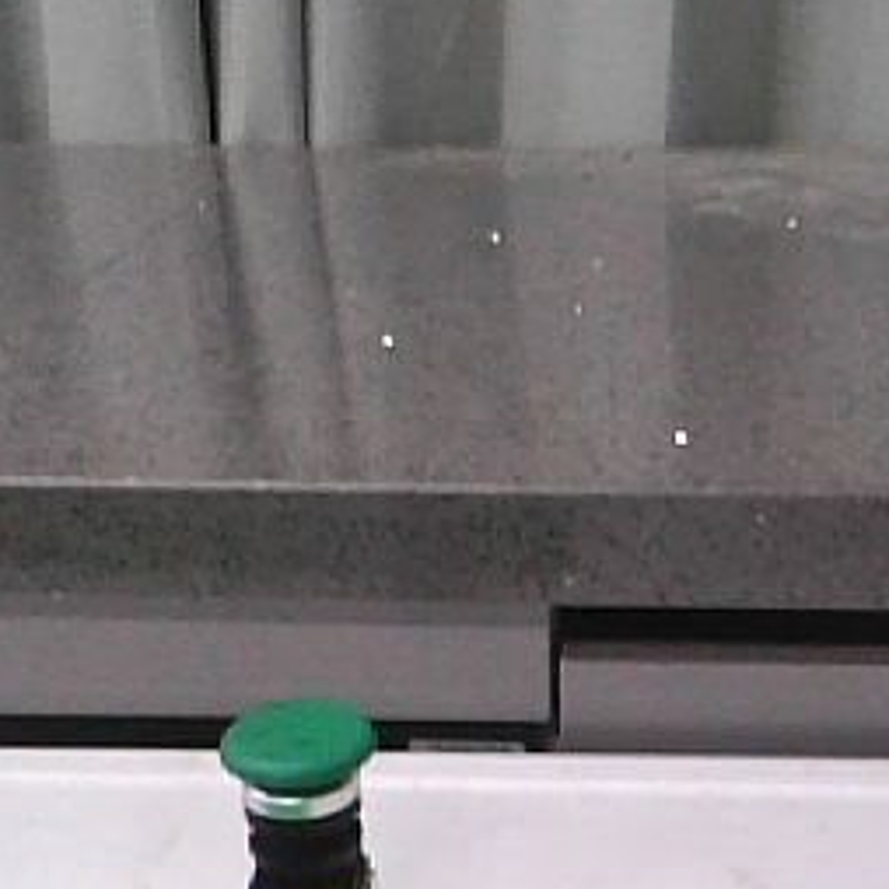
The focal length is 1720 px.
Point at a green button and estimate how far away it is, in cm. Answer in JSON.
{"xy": [295, 743], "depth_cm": 42.4}
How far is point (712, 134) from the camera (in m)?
1.10
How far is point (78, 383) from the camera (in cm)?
62.9
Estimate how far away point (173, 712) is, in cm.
58.7
